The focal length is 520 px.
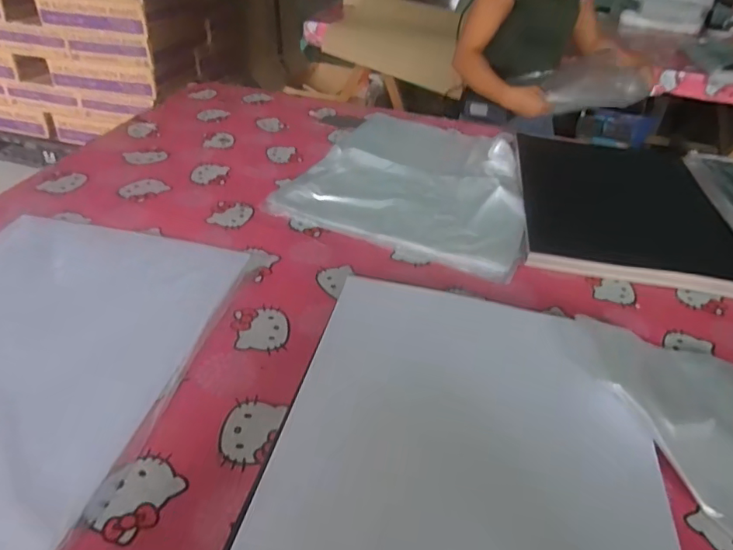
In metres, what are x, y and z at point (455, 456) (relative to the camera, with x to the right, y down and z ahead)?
(0.105, 0.213, 0.603)

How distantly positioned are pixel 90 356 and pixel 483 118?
4.111 feet

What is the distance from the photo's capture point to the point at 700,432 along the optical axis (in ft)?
1.866

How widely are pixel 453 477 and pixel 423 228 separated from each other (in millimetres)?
443

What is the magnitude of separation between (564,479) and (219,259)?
0.567 meters

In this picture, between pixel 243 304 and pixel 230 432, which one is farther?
pixel 243 304

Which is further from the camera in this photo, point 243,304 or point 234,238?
point 234,238

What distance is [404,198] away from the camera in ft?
3.215

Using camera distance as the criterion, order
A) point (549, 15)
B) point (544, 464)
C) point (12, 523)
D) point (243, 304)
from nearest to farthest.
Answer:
point (12, 523), point (544, 464), point (243, 304), point (549, 15)

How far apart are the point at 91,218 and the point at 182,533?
617 mm

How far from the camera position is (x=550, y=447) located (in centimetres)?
56.1

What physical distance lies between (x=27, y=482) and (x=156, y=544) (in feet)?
0.461

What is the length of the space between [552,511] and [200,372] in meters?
0.422

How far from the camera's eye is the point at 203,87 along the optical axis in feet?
4.753

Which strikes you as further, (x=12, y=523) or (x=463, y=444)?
(x=463, y=444)

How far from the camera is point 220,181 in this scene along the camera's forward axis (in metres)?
1.007

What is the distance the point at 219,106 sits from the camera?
4.380 feet

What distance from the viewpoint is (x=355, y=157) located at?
1.120 m

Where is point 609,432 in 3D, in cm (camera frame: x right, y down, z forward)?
(26.0, 16.8, 54.1)

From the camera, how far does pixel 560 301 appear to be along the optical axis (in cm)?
77.8

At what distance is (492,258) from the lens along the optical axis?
0.839 meters

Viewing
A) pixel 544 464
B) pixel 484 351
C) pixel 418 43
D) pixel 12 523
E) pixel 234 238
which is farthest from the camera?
pixel 418 43

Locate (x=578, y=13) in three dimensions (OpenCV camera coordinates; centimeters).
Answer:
(64.4, -79.4, 154.5)
